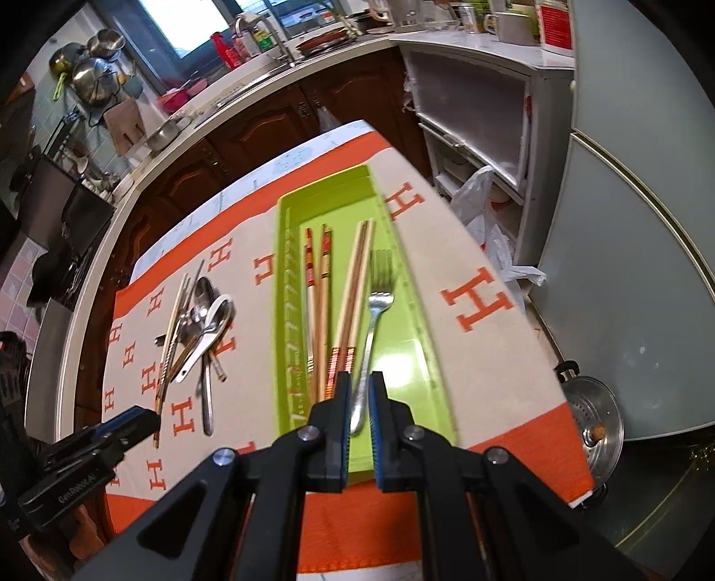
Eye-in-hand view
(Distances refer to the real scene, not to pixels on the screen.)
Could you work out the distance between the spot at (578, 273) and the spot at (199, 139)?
That's roughly 1.199 m.
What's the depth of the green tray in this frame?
It's roughly 0.271 m from the lens.
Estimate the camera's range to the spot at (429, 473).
Somewhere near 0.062 m.
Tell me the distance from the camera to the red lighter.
This image doesn't seem to have a red lighter in it.
